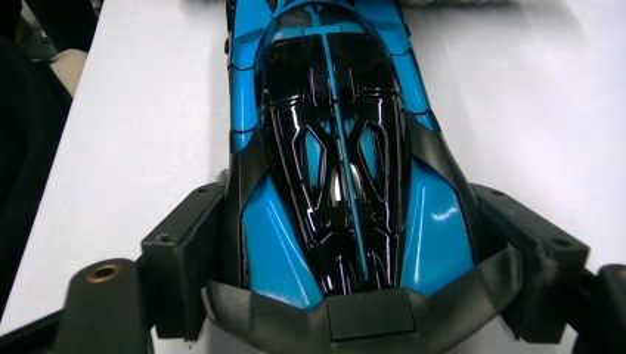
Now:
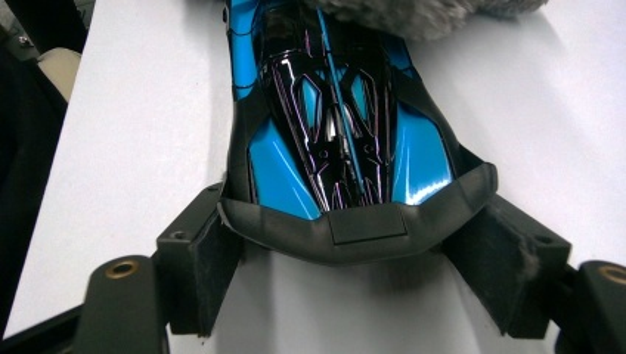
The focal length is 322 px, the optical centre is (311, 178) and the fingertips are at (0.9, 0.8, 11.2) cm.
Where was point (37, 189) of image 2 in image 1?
[39, 191]
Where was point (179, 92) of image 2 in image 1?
[180, 105]
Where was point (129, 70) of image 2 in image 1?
[131, 80]
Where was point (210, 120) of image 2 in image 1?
[209, 137]
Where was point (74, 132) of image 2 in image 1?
[74, 140]
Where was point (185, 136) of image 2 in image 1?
[182, 154]
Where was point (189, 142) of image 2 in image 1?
[186, 160]
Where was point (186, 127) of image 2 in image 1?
[184, 144]
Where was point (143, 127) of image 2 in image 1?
[142, 142]
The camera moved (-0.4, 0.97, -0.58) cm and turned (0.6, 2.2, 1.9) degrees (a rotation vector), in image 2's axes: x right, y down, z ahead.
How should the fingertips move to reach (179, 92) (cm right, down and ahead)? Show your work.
In image 1: (180, 105)
Lens distortion: small
With the camera's turn undone = (180, 105) rotated by (-0.6, -2.2, -1.9) degrees = (163, 112)
Disparity in y = 112 - 92 = 20 px
Pixels from centre = 112 - 178 = -66 px
Depth = (focal length × move down - pixels from centre × move ahead) / disparity = (322 × 0.97 - (-66) × (-0.58)) / 20 = (312.34 - 38.28) / 20 = 274.06 / 20 = 13.7 cm
Right of the camera = (x - centre x) × depth / focal length = (179 - 311) × 13.7 / 322 = -5.6 cm
Down from the camera = (y - centre y) × depth / focal length = (92 - 178) × 13.7 / 322 = -3.7 cm
From the fingertips = (right, down, depth) - fingertips = (-5.6, -3.7, 13.7) - (0.9, 0.8, 11.2) = (-6.5, -4.5, 2.5) cm
Would the fingertips close on that exact spot? no
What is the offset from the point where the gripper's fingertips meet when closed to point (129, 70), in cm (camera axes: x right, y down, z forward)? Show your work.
In image 1: (131, 80)
Lens distortion: small
With the camera's turn undone = (131, 80) rotated by (-0.6, -2.2, -1.9) degrees = (112, 88)
Disparity in y = 88 - 70 = 18 px
Pixels from centre = 88 - 178 = -90 px
Depth = (focal length × move down - pixels from centre × move ahead) / disparity = (322 × 0.97 - (-90) × (-0.58)) / 18 = (312.34 - 52.2) / 18 = 260.14 / 18 = 14.5 cm
Right of the camera ≈ -8.4 cm
Down from the camera ≈ -4.9 cm
From the fingertips = (right, down, depth) - fingertips = (-8.4, -4.9, 14.5) - (0.9, 0.8, 11.2) = (-9.3, -5.7, 3.3) cm
Would the fingertips close on that exact spot? no
